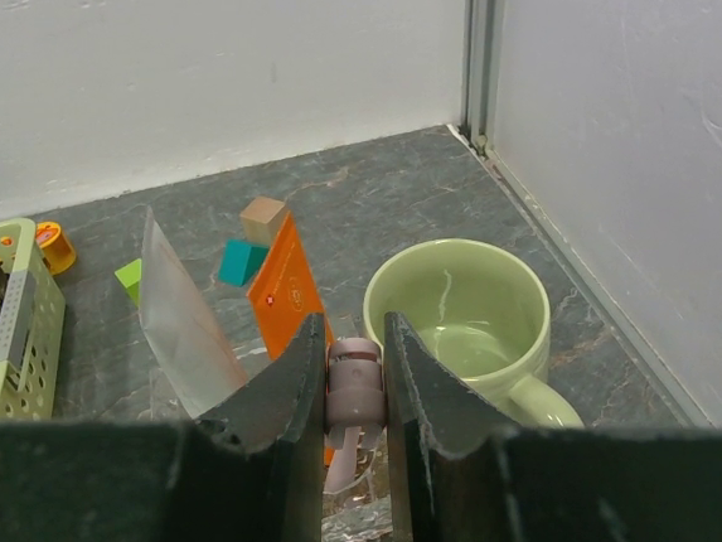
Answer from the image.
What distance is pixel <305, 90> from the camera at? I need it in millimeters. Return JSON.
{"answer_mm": 567}
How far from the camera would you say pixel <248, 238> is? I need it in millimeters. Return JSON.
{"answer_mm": 479}
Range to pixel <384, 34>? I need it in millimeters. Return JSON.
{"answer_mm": 548}
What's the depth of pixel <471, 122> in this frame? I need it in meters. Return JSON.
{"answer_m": 0.619}
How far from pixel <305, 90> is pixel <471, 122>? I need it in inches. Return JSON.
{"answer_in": 7.6}
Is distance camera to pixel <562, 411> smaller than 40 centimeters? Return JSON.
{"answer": true}
